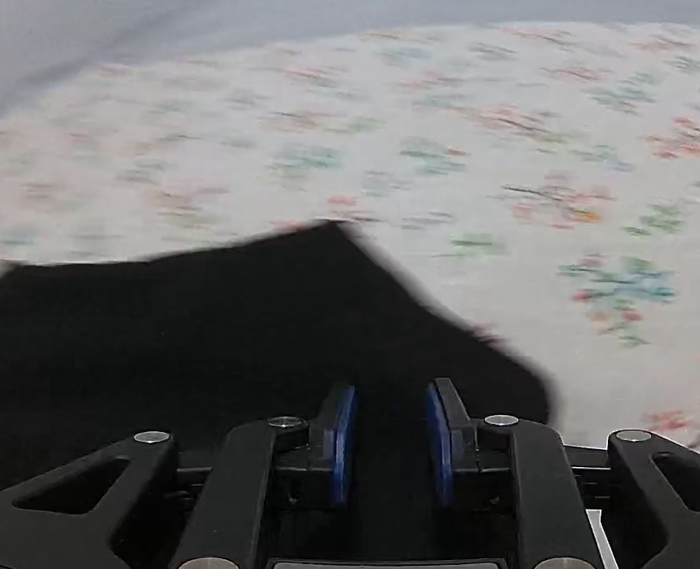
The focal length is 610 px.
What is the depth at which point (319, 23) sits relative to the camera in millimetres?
772

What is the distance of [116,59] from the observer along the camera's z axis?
34.23 inches

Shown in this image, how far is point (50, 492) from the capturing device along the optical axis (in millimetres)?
73

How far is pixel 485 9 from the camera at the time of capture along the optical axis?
0.697 m

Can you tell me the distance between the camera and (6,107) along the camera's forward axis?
30.51 inches

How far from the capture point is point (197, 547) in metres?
0.063

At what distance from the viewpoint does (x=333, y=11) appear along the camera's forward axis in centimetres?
81.5
